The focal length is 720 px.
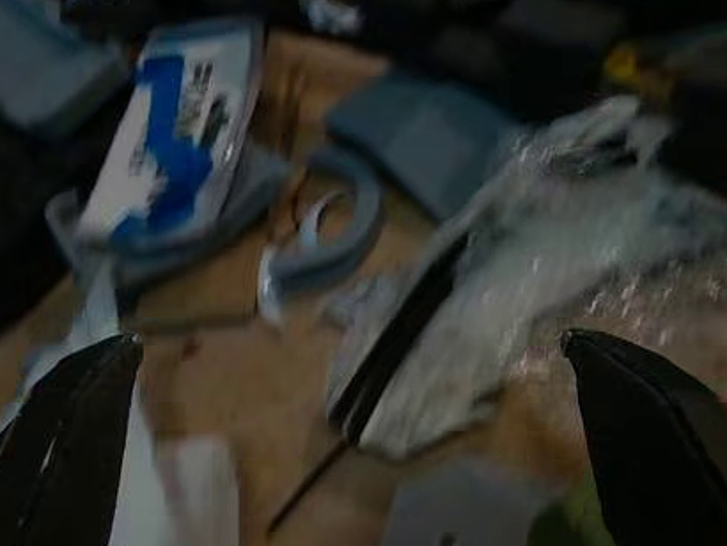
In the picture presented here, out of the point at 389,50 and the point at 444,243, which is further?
the point at 389,50

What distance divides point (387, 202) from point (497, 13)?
0.240ft

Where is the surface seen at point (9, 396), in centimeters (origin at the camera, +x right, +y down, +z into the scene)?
(-11.7, 4.1, 23.2)

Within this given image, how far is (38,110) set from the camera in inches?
10.71

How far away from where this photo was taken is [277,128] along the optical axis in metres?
0.301

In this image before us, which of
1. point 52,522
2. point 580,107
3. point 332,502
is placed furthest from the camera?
point 580,107

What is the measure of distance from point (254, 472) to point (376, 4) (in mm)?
158

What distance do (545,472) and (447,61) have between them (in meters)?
0.140

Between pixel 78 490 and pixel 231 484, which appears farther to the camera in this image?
pixel 231 484

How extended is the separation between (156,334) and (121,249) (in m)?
0.030

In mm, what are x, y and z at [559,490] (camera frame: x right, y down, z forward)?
(41, 46, 159)

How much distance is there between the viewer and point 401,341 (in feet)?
0.627

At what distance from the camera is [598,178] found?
200 mm

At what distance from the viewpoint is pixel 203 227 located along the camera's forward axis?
0.773 feet

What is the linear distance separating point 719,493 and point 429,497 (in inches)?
3.53

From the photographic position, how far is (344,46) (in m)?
0.271

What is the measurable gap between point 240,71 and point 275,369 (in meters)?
0.122

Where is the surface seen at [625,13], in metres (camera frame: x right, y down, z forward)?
(0.087, -0.087, 0.247)

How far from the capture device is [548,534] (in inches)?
5.80

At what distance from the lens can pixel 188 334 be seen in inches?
9.02

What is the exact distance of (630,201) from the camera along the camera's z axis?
0.197 m

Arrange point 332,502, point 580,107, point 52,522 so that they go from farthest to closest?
point 580,107 > point 332,502 > point 52,522
